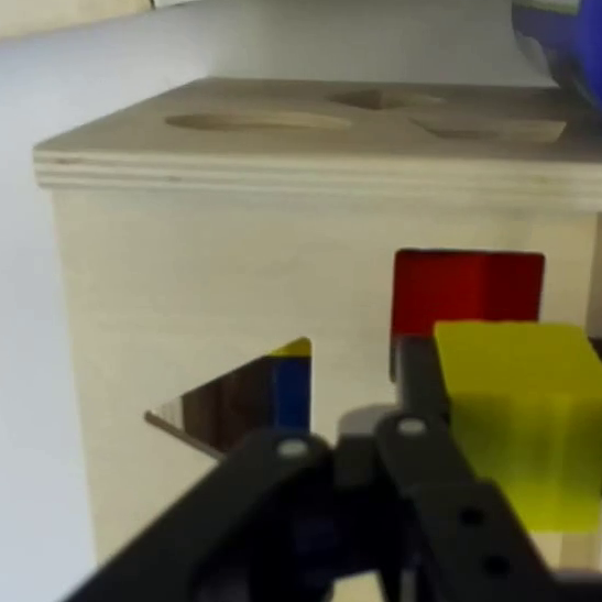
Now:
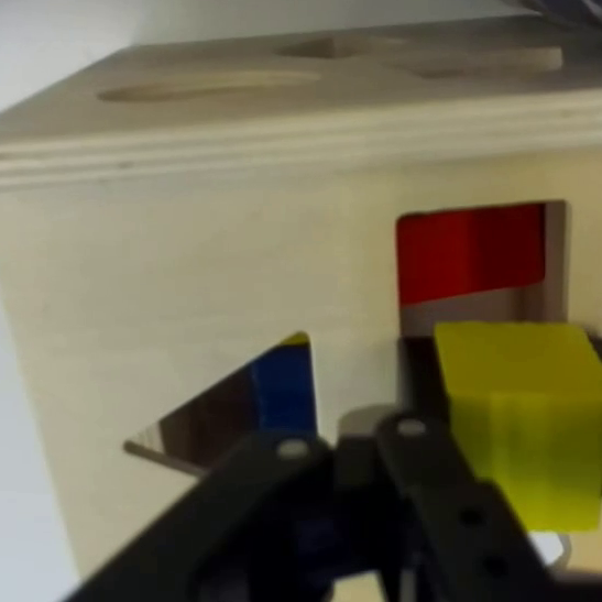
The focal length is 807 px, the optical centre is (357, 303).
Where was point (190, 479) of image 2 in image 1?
[205, 461]
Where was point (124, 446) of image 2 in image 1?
[147, 416]
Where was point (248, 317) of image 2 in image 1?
[262, 319]
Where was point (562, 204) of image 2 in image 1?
[540, 257]
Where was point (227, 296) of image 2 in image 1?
[247, 299]
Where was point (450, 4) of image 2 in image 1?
[493, 72]
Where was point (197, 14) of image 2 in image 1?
[268, 57]
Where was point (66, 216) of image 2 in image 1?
[124, 215]
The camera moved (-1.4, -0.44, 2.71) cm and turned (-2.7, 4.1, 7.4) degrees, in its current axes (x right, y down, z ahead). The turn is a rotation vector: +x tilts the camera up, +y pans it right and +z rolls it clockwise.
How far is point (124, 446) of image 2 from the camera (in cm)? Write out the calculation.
Same point in image 1: (147, 416)
Lens distortion: small
Without the rotation = (147, 416) rotated by (2.7, -4.1, -7.4) degrees = (100, 410)
Shift in y = 410 - 446 = -36 px
Pixels from centre = 410 - 303 = 107 px
Depth = (focal length × move down - pixels from centre × move ahead) / shift = (807 × (-0.44) - 107 × 2.71) / (-36) = (-355.08 - 289.97) / (-36) = -645.05 / (-36) = 17.9 cm
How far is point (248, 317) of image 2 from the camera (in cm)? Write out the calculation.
Same point in image 1: (262, 319)
Lens distortion: small
Without the rotation = (262, 319) rotated by (2.7, -4.1, -7.4) degrees = (203, 297)
Shift in x = 203 - 248 = -45 px
Pixels from centre = 203 - 357 = -154 px
Depth = (focal length × move right - pixels from centre × move ahead) / shift = (807 × (-1.4) - (-154) × 2.71) / (-45) = (-1129.8 - (-417.34)) / (-45) = -712.46 / (-45) = 15.8 cm
